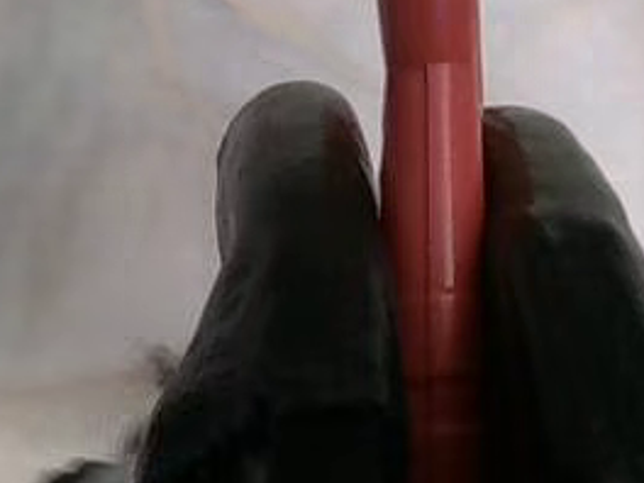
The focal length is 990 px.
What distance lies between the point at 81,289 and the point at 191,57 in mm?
163

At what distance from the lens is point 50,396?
2.060 feet

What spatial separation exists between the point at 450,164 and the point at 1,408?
0.60m

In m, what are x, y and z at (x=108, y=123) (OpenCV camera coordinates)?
(-0.134, -0.075, 0.614)

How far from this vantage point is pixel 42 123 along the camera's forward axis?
0.61 metres

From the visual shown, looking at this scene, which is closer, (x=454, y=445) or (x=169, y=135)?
(x=454, y=445)

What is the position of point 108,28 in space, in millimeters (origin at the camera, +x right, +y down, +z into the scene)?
(-134, -136, 612)

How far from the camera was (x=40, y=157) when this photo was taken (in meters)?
0.61

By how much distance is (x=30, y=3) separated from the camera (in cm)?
60.7

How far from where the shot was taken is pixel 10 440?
2.059 ft

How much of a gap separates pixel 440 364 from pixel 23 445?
602mm

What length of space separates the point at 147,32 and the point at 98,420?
250 millimetres

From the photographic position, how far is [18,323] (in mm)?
621

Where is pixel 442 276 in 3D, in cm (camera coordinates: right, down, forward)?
(0.9, 0.3, 7.3)

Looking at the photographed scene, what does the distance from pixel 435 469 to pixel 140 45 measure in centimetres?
57.5

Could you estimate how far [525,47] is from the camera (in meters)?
0.64

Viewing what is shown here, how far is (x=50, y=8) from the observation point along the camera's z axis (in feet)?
2.00

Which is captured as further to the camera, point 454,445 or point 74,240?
point 74,240

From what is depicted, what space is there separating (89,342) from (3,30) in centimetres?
20.5

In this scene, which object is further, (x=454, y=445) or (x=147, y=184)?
(x=147, y=184)

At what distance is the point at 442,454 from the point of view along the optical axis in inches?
2.77
